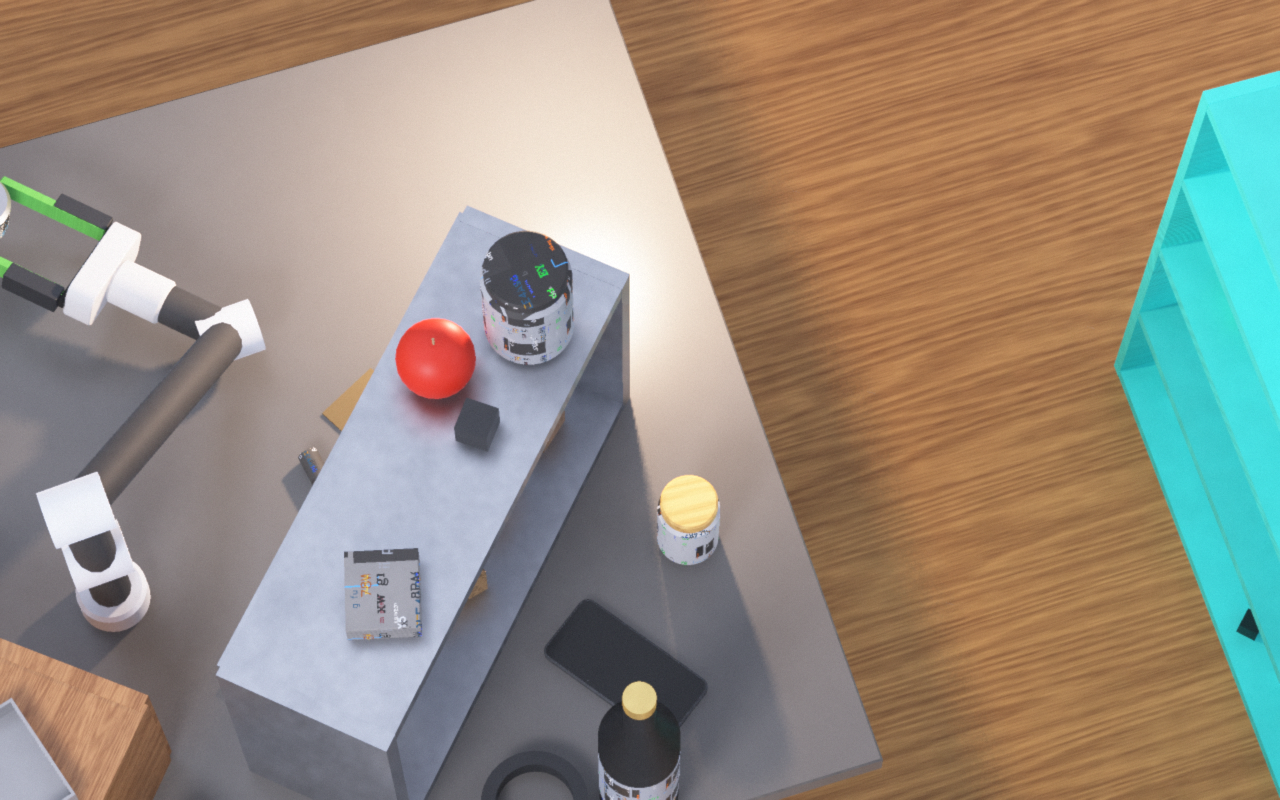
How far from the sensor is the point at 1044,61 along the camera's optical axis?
4549 mm

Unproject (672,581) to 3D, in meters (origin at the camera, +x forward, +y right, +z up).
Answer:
(3.389, 0.032, -0.179)

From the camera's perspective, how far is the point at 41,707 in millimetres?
3156

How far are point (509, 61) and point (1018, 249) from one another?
1050mm

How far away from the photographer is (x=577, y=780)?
3285mm

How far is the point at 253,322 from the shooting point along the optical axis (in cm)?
340.5

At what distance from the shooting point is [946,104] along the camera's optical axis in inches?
178.09

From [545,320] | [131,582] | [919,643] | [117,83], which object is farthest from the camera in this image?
[117,83]

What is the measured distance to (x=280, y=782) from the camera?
3299 millimetres

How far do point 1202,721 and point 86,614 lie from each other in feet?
4.938

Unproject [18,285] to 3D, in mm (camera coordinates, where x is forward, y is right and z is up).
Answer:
(3394, -615, 113)

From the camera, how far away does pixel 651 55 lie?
4.551 metres

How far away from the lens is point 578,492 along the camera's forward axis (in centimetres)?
340.9

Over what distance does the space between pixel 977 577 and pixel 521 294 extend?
4.467ft

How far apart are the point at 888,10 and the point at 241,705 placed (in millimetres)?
1817

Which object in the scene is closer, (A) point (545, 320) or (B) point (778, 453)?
(A) point (545, 320)

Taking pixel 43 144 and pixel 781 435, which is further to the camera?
pixel 781 435

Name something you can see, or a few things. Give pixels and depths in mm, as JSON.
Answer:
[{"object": "bottle", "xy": [639, 748], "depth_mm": 3091}, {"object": "phone", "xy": [621, 660], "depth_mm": 3349}]
